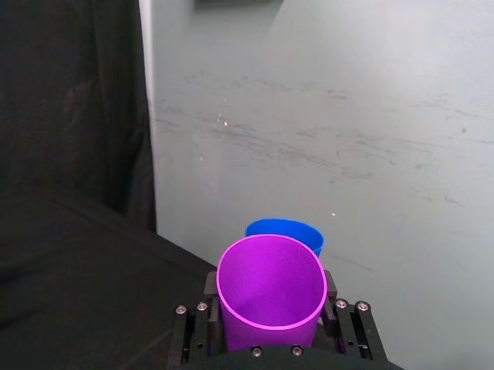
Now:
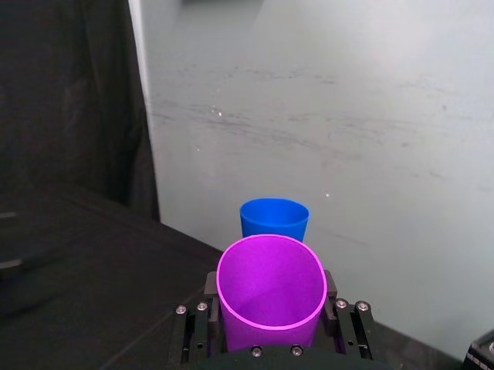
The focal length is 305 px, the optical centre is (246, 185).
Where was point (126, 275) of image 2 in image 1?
[116, 291]
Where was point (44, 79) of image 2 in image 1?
[46, 78]
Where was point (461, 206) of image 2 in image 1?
[478, 236]
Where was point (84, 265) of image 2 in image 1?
[71, 277]
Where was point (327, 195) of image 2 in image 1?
[334, 214]
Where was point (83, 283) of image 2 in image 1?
[68, 297]
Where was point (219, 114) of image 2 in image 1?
[225, 124]
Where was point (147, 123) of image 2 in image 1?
[150, 129]
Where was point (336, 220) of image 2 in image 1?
[342, 242]
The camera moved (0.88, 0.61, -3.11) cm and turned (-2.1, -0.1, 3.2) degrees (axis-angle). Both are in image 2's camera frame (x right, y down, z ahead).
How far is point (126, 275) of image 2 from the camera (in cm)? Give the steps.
Match in image 1: (116, 291)
Lens distortion: small
Corrected for the turn = (116, 291) rotated by (2.1, 0.1, -3.2) degrees = (124, 286)
Shift in y = 286 - 275 = 11 px
Pixels from centre = 286 - 185 = 101 px
Depth = (focal length * move down - pixels from centre * move ahead) / shift = (305 * 0.61 - 101 * (-3.11)) / 11 = (186.05 - (-314.11)) / 11 = 500.16 / 11 = 45.5 cm
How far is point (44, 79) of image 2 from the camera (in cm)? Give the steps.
Match in image 1: (46, 78)
Lens distortion: small
Corrected for the turn = (46, 78) rotated by (2.1, 0.1, -3.2) degrees = (38, 77)
Shift in x = 38 - 44 = -6 px, too small to triangulate
Depth by eye ≈ 74.6 cm
